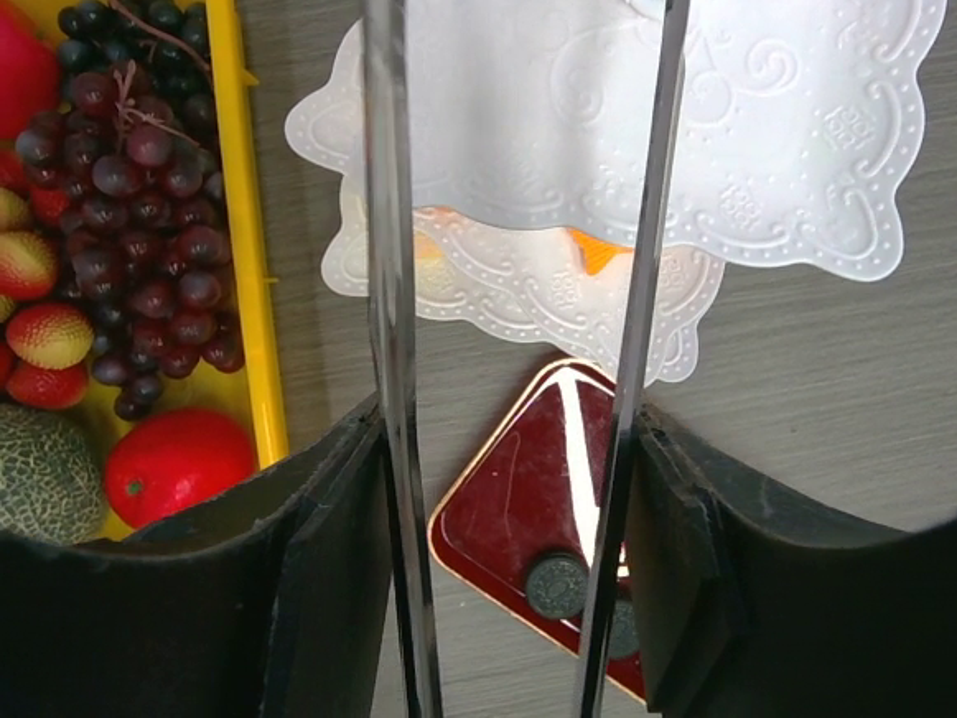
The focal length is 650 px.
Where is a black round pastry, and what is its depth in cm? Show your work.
Pixel: (557, 578)
Opposite edges: (552, 618), (559, 552)
Apparent size = √((559 - 552)² + (618 - 552)²) = 66 px
Actual size ≈ 4.6 cm
Distance = focal length × actual size / apparent size = 650 × 4.6 / 66 = 45.3 cm
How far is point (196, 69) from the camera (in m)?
0.371
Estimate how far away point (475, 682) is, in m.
0.453
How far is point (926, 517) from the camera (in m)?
0.460
